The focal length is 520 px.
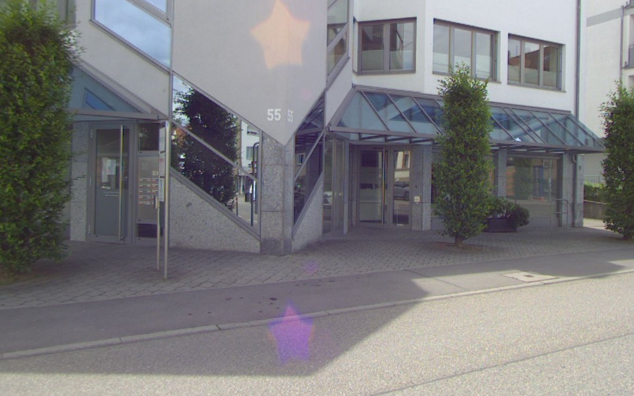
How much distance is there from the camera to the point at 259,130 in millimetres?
9236

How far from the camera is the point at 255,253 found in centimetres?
896

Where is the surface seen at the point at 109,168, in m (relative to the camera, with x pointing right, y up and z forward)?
(-4.21, 0.58, 10.39)

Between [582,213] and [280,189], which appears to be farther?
[582,213]

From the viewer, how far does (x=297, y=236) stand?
33.5ft

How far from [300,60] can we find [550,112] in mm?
11652

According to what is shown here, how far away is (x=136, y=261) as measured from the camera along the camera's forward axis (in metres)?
8.33

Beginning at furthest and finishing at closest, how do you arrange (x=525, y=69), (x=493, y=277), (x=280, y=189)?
(x=525, y=69) → (x=280, y=189) → (x=493, y=277)

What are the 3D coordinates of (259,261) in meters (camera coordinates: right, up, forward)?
(-0.97, -1.02, 8.72)

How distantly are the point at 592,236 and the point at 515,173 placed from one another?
25.3 meters

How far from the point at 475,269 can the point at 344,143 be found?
575 centimetres

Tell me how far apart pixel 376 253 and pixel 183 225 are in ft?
12.1

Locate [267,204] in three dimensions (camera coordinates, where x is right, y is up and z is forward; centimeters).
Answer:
(-90, -11, 929)

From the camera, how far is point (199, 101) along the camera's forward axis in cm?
1233

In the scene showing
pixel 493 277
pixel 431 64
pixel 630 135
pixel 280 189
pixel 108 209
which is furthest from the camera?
pixel 431 64

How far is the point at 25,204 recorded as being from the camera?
7287 mm

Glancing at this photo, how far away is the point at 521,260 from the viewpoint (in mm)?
9607

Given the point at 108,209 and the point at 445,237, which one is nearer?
the point at 108,209

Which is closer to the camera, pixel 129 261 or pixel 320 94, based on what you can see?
pixel 129 261

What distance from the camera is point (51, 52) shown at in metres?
7.48

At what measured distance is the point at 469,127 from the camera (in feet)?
36.5

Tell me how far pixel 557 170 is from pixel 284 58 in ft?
41.0

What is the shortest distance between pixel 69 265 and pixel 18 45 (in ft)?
10.5
